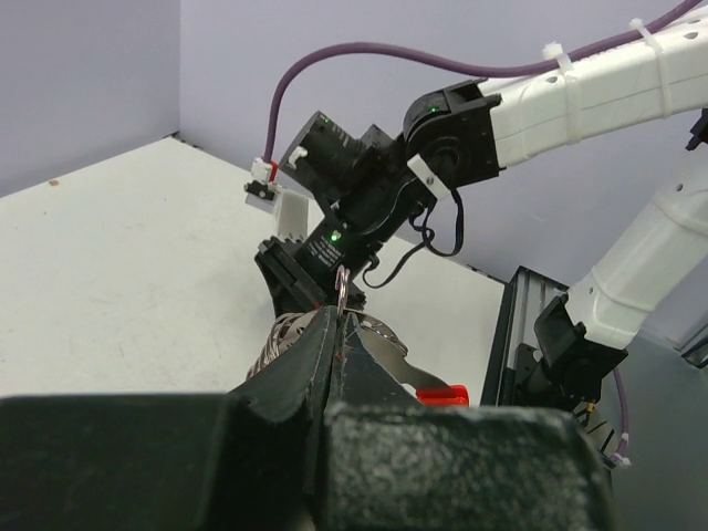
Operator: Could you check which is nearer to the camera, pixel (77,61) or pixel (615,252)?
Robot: pixel (615,252)
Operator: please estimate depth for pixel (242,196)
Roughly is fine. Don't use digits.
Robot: seventy-five centimetres
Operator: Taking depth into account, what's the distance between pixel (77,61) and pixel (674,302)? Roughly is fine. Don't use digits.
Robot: ninety-nine centimetres
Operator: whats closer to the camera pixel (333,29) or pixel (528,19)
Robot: pixel (528,19)
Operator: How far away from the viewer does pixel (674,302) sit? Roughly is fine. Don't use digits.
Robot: sixty-nine centimetres
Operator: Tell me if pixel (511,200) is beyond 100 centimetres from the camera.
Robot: no
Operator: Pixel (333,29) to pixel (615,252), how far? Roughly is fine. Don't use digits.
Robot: fifty-four centimetres
